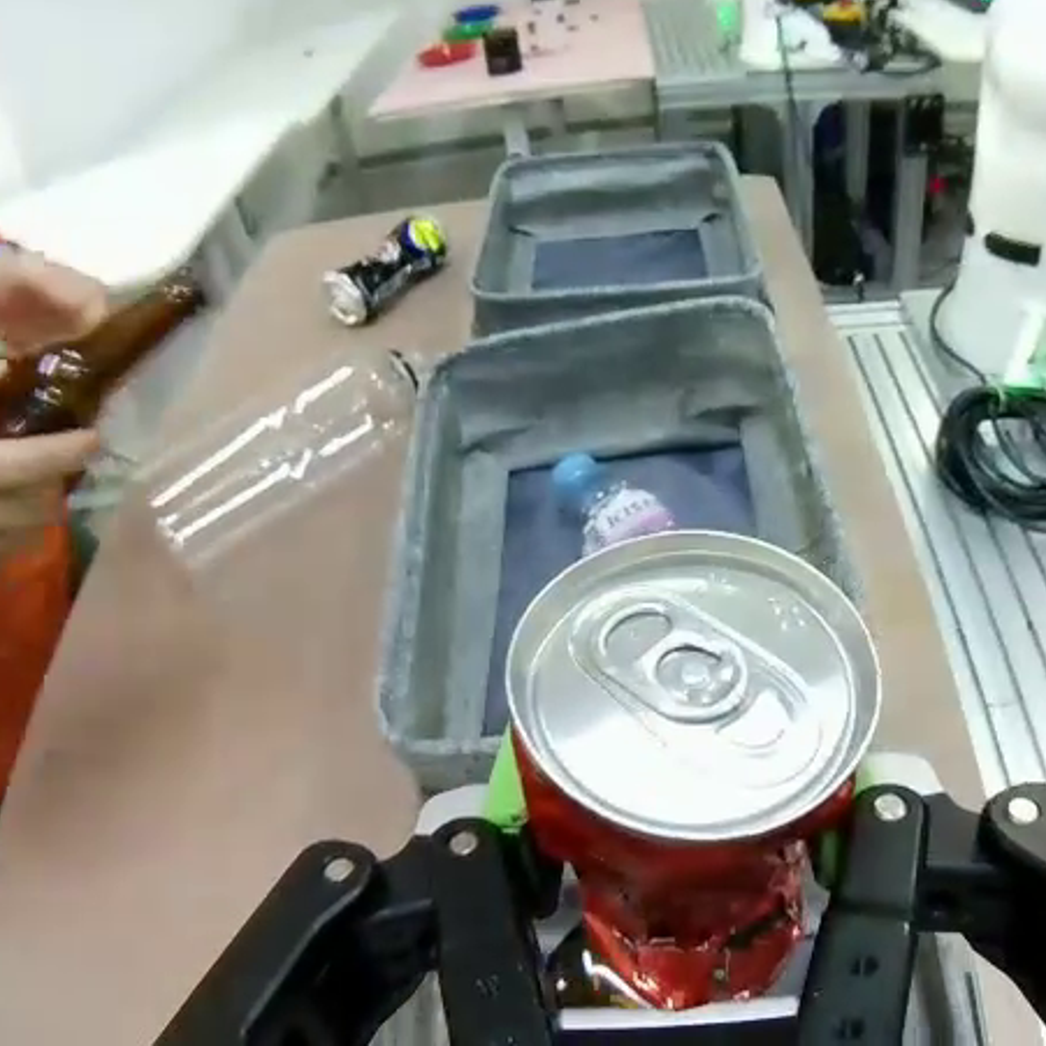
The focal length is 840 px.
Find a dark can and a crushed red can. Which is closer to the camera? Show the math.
Dark can: at (362, 291), depth: about 71.4 cm
Crushed red can: at (696, 676), depth: about 11.1 cm
Depths: 11.1 < 71.4
Closer: crushed red can
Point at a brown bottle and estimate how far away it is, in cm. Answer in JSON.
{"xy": [5, 407], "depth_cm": 32.6}
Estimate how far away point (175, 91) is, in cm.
201.9
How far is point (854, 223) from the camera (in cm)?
202.8
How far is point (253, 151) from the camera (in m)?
1.206
